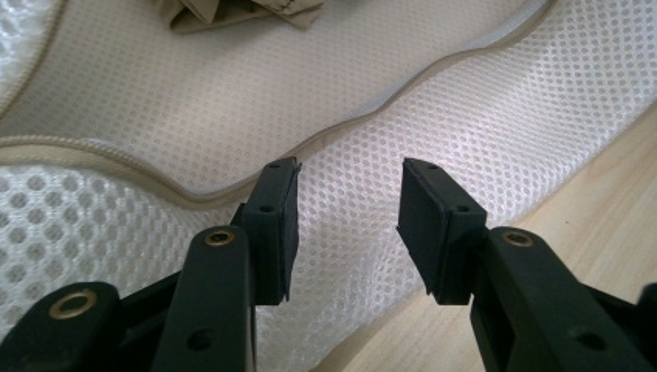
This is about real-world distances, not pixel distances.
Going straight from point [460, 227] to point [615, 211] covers 0.13 meters.
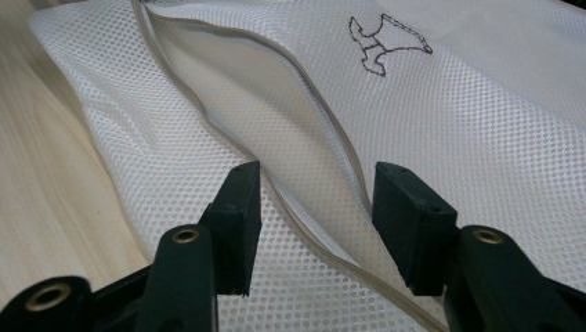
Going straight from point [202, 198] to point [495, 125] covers 0.20 meters.
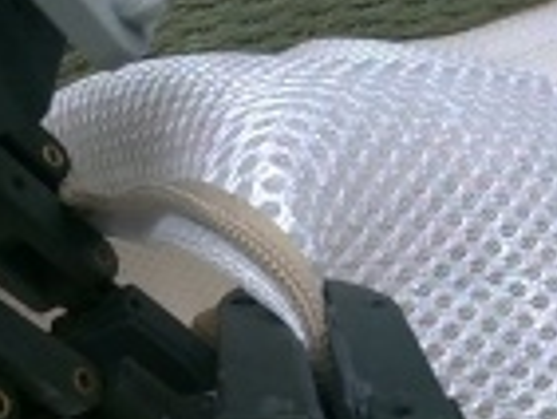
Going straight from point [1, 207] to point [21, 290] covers 0.02 meters.
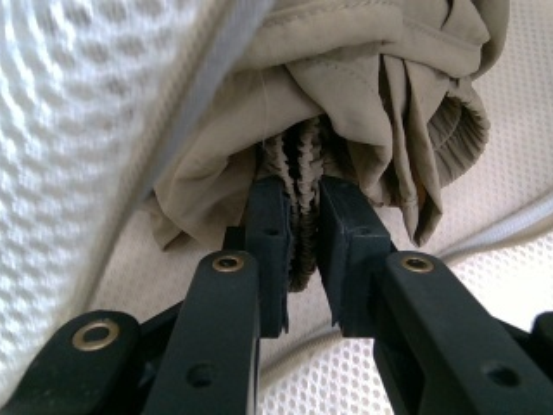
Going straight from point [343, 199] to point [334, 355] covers 0.07 meters.
